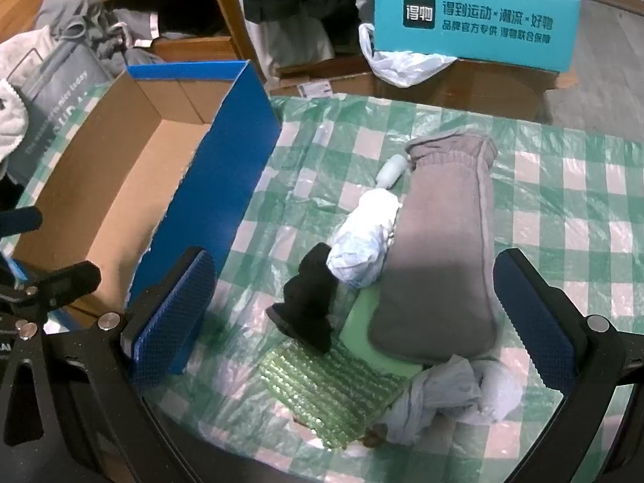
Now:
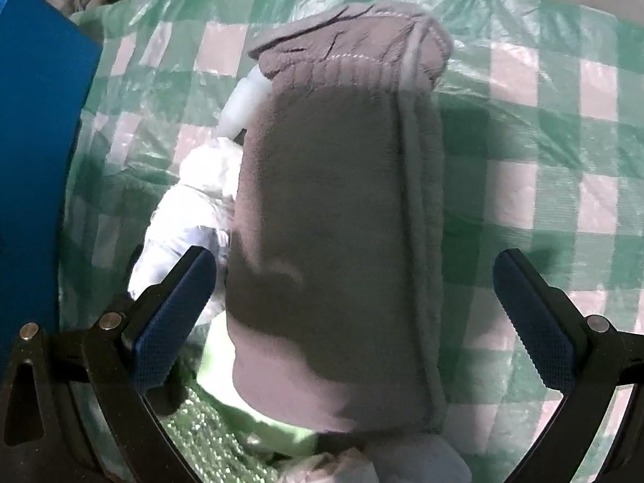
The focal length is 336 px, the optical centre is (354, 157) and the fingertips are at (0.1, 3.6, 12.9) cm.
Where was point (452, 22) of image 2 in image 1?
[497, 140]
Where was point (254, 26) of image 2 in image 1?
[389, 134]
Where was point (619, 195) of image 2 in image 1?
[589, 229]
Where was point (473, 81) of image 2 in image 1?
[506, 171]
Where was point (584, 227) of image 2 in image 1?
[569, 246]
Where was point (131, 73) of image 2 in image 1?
[302, 147]
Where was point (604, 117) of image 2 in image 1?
[577, 188]
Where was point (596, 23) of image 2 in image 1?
[573, 138]
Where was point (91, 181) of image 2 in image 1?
[272, 208]
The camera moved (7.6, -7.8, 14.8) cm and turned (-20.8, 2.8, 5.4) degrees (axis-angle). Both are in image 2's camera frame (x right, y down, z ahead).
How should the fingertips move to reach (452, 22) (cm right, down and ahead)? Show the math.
In image 1: (497, 140)
Lens distortion: too large to triangulate
Depth: about 17.8 cm
Right of the camera: about 5.7 cm
Down from the camera: about -7.8 cm
From the fingertips = (right, down, depth) - fingertips = (5.7, -7.8, 17.8) - (0.1, 3.6, 12.9) = (5.6, -11.4, 4.9) cm
Between the fingers? no
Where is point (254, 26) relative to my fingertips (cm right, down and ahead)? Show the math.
In image 1: (389, 134)
Lens distortion: too large to triangulate
Depth: about 19.3 cm
Right of the camera: about -6.3 cm
Down from the camera: about -8.2 cm
From the fingertips = (right, down, depth) - fingertips = (-6.3, -8.2, 19.3) - (0.1, 3.6, 12.9) = (-6.4, -11.8, 6.4) cm
Between the fingers? no
